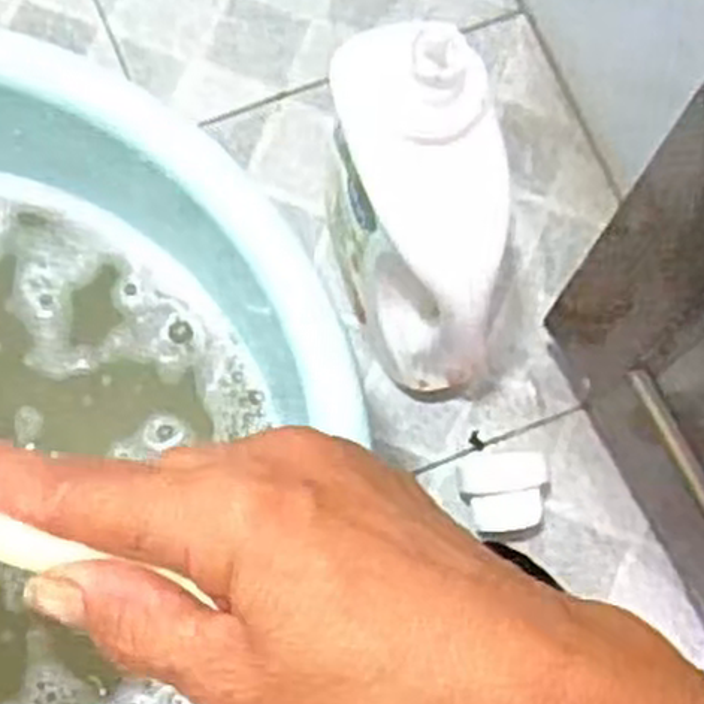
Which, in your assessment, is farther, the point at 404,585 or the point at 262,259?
the point at 262,259

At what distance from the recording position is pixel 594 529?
755 mm

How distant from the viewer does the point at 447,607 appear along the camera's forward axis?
226mm

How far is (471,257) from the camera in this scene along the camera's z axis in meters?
0.627

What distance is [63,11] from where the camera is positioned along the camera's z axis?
0.861m

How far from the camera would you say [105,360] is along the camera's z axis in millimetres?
565

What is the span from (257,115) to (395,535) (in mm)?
659

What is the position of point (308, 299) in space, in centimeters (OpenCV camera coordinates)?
(-1.9, -2.2, 49.3)

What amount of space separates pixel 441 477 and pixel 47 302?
0.303 metres

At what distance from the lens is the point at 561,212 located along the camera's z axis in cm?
82.1

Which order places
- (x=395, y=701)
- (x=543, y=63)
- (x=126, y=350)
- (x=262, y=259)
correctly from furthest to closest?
(x=543, y=63) > (x=126, y=350) > (x=262, y=259) > (x=395, y=701)

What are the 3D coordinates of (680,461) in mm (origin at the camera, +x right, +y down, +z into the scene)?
(199, 67, 661)

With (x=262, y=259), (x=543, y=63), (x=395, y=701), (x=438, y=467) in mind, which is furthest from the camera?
(x=543, y=63)

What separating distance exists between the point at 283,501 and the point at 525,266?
600 millimetres

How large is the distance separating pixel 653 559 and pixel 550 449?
10.4cm

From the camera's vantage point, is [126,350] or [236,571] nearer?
[236,571]

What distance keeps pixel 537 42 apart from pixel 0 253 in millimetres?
480

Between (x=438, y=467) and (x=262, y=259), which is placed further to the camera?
(x=438, y=467)

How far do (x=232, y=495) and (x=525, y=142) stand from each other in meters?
0.657

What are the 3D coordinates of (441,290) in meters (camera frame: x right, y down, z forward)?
(0.051, -0.033, 0.632)

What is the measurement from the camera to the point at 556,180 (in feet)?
2.738

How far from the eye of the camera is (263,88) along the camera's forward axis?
2.805 feet

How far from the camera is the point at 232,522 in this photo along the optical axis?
0.231 meters
